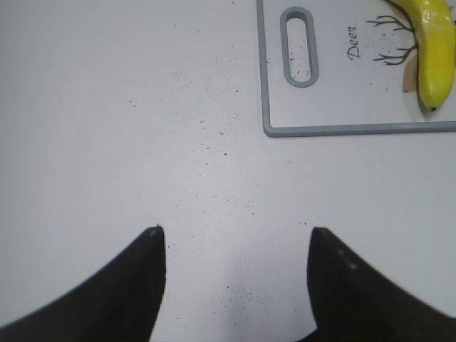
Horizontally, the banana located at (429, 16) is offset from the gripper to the right.
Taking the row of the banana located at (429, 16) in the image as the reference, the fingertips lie below it.
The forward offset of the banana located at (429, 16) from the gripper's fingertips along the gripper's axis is 0.323 meters.
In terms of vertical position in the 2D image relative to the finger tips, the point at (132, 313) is further down.
